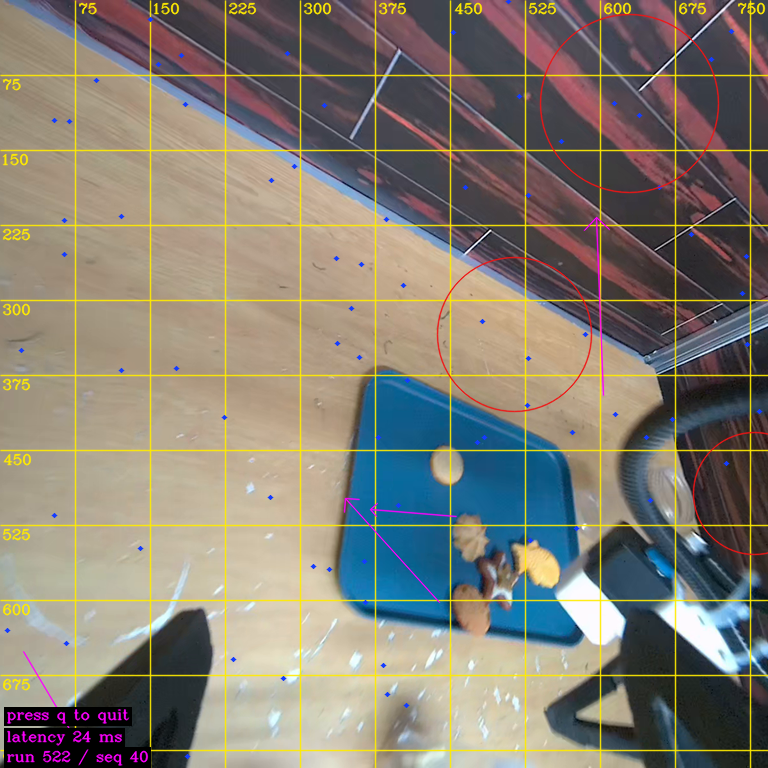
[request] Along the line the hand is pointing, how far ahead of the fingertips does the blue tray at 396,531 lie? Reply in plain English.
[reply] Something like 0.236 metres.
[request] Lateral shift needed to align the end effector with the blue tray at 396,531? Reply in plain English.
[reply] Something like 0.011 metres to the left.
